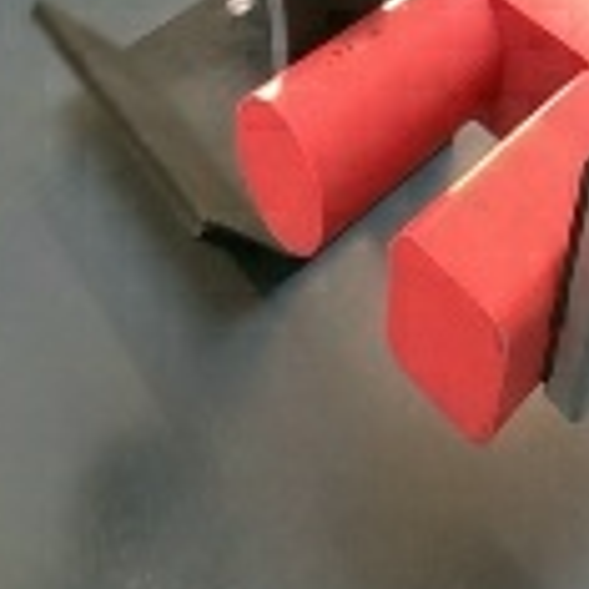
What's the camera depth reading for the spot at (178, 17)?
350mm
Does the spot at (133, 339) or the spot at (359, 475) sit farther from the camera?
the spot at (133, 339)
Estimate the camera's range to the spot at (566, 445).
227mm
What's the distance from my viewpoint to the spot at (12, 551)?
237mm
